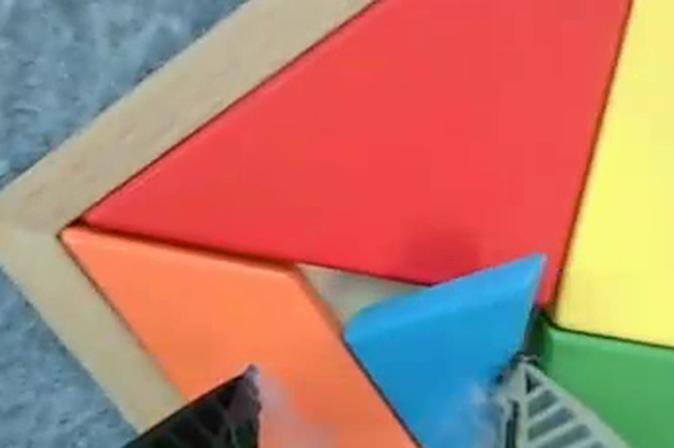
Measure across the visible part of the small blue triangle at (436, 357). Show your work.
Physical size ~ 2.3 cm
Edges: (343, 329), (499, 377)
Size in the image = sqrt((499 - 343)**2 + (377 - 329)**2) = 163 px
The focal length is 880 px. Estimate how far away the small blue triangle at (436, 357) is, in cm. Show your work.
Depth = focal length * physical size / size in the image = 880 * 2.3 / 163 = 12.4 cm
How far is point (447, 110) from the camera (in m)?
0.116
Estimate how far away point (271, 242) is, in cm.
12.3
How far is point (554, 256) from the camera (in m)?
0.120
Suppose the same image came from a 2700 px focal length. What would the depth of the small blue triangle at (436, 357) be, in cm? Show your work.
Depth = focal length * physical size / size in the image = 2700 * 2.3 / 163 = 38.1 cm
